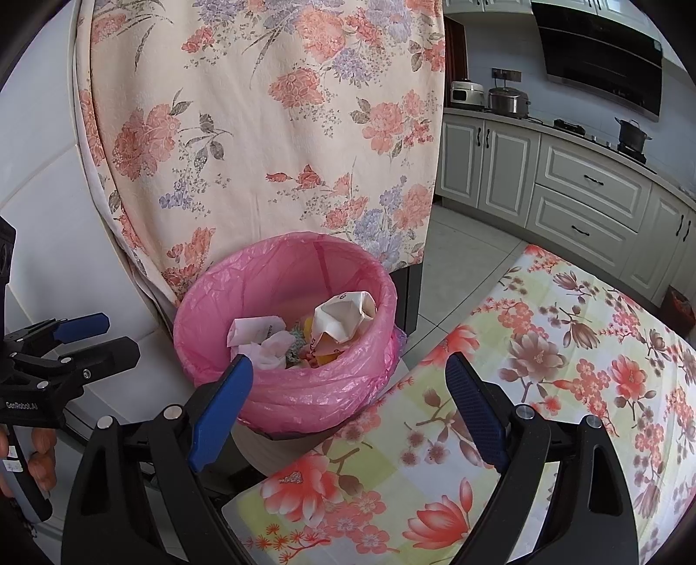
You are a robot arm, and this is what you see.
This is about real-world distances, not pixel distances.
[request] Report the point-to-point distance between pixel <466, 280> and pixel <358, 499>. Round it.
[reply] 128 centimeters
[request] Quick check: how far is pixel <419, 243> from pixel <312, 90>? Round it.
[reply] 49 centimeters
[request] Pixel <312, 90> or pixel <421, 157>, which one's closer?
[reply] pixel <312, 90>
